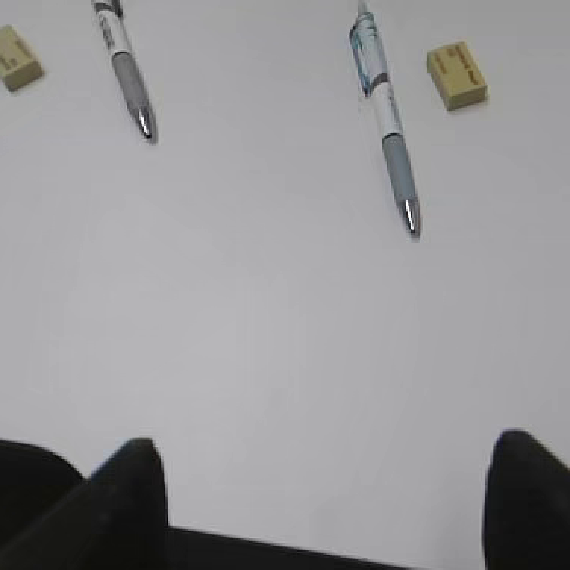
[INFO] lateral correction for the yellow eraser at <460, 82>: right
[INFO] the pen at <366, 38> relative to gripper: 3 centimetres to the right, 5 centimetres up, 33 centimetres forward
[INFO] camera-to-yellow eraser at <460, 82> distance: 38 centimetres
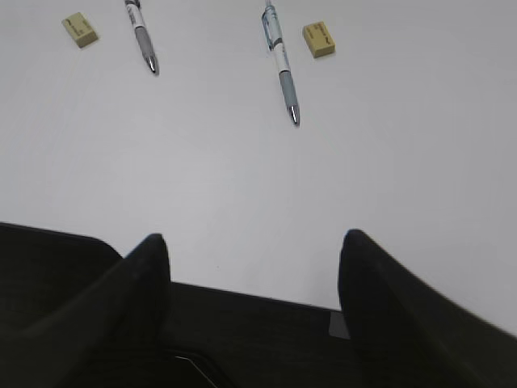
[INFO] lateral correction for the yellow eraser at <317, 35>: right
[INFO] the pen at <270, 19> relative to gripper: 2 centimetres to the right, 5 centimetres up, 33 centimetres forward
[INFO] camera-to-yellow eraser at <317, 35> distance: 38 centimetres
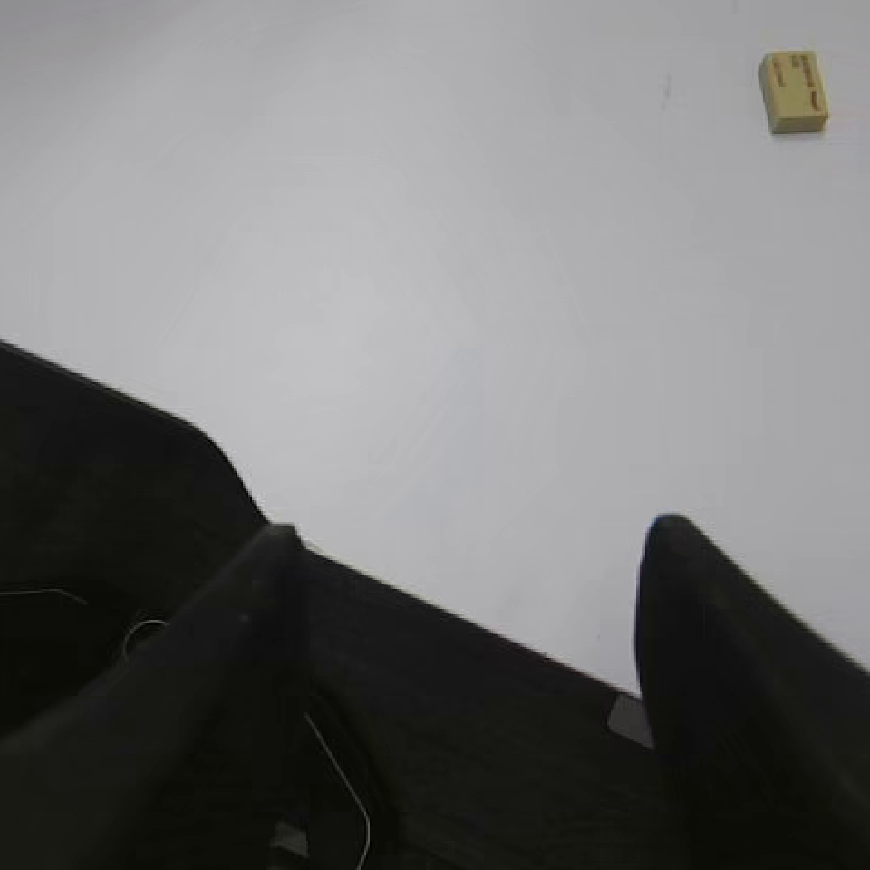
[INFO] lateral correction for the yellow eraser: right
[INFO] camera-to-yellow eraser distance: 36 centimetres
